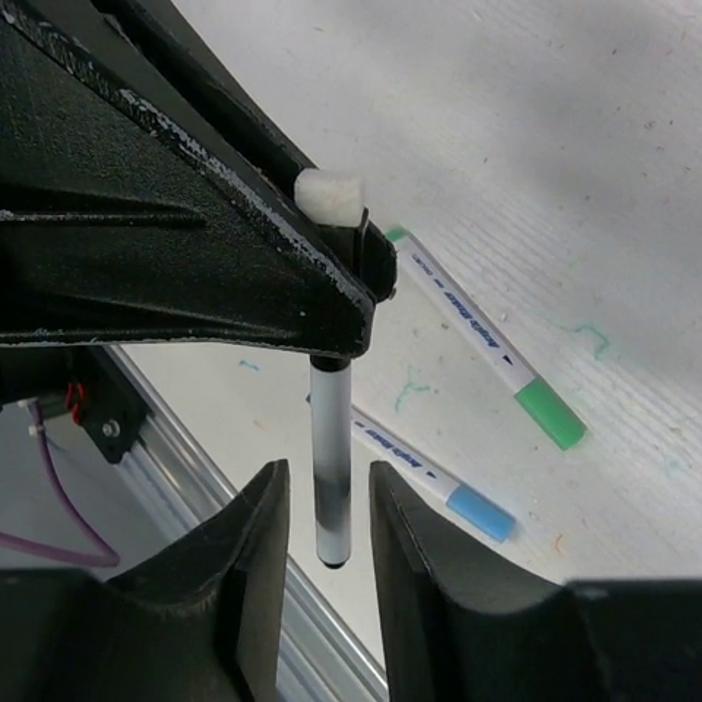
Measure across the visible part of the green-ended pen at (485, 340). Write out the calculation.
Physical size ≈ 12.2 cm
Edges: (388, 232), (577, 442)
Size in pixels = √((577 − 388)² + (442 − 232)²) = 283 px
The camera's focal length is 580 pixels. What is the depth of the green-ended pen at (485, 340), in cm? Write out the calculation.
Depth = focal length × physical size ÷ size in pixels = 580 × 12.2 ÷ 283 = 25.0 cm
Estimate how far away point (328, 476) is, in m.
0.13
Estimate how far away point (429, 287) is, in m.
0.26
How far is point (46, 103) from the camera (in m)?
0.09
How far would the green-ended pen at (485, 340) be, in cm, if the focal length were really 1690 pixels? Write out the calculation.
Depth = focal length × physical size ÷ size in pixels = 1690 × 12.2 ÷ 283 = 72.9 cm
